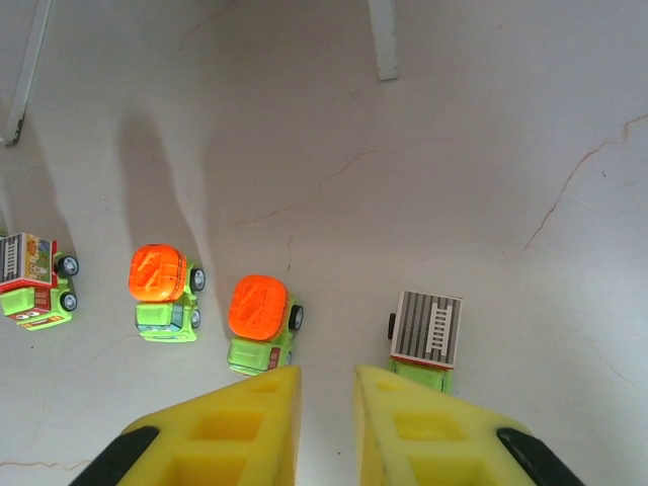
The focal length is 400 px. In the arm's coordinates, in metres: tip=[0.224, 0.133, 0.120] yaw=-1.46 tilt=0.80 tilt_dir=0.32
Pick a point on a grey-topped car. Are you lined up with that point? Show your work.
Grey-topped car: pixel (426, 329)
Spot straight below the gripper: (371, 378)
Offset right in the picture ≈ 0.026 m
Offset up in the picture ≈ 0.019 m
Picture right, in the arm's axes = (cos(yaw), sin(yaw)) = (cos(-1.46), sin(-1.46)) = (0.111, -0.994)
Picture up, in the arm's axes = (-sin(yaw), cos(yaw)) = (0.994, 0.111)
Move = offset right · picture right + offset up · picture up = 0.026 · (0.111, -0.994) + 0.019 · (0.994, 0.111) = (0.022, -0.024) m
Target = tip + move = (0.224, 0.133) + (0.022, -0.024) = (0.246, 0.109) m
Distance to move = √(0.022² + (-0.024)²) = 0.033 m
Lined up (within 0.02 m)? 0.033 ≥ 0.02, so no
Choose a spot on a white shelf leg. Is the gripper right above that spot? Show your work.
White shelf leg: pixel (383, 41)
Spot straight below the gripper: (371, 378)
Offset right in the picture ≈ 0.014 m
Offset up in the picture ≈ 0.171 m
Picture right, in the arm's axes = (cos(yaw), sin(yaw)) = (cos(-1.46), sin(-1.46)) = (0.111, -0.994)
Picture up, in the arm's axes = (-sin(yaw), cos(yaw)) = (0.994, 0.111)
Move = offset right · picture right + offset up · picture up = 0.014 · (0.111, -0.994) + 0.171 · (0.994, 0.111) = (0.172, 0.005) m
Target = tip + move = (0.224, 0.133) + (0.172, 0.005) = (0.396, 0.138) m
Distance to move = √(0.172² + 0.005²) = 0.172 m
Lined up (within 0.02 m)? 0.172 ≥ 0.02, so no
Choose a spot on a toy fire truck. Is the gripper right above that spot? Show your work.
Toy fire truck: pixel (30, 278)
Spot straight below the gripper: (371, 378)
Offset right in the picture ≈ -0.184 m
Offset up in the picture ≈ 0.049 m
Picture right, in the arm's axes = (cos(yaw), sin(yaw)) = (cos(-1.46), sin(-1.46)) = (0.111, -0.994)
Picture up, in the arm's axes = (-sin(yaw), cos(yaw)) = (0.994, 0.111)
Move = offset right · picture right + offset up · picture up = -0.184 · (0.111, -0.994) + 0.049 · (0.994, 0.111) = (0.028, 0.188) m
Target = tip + move = (0.224, 0.133) + (0.028, 0.188) = (0.252, 0.321) m
Distance to move = √(0.028² + 0.188²) = 0.190 m
Lined up (within 0.02 m)? 0.190 ≥ 0.02, so no
